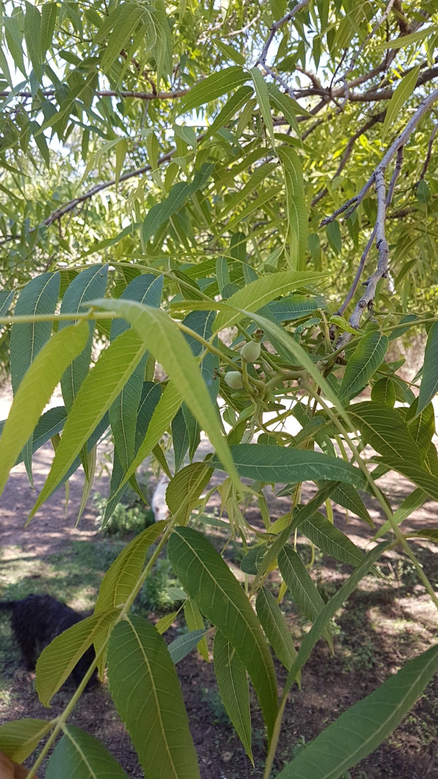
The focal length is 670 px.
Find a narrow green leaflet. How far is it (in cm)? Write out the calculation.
Location: (225, 608)
Endpoints: (179, 527), (270, 734)
Size in the image = sqrt((270 - 179)^2 + (734 - 527)^2) = 226 px
Physical size: about 9.0 cm
Depth = focal length * physical size / size in the image = 670 * 9.0 / 226 = 26.7 cm
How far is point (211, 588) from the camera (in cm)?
26.6
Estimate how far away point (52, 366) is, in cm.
22.0
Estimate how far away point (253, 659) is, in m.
0.259
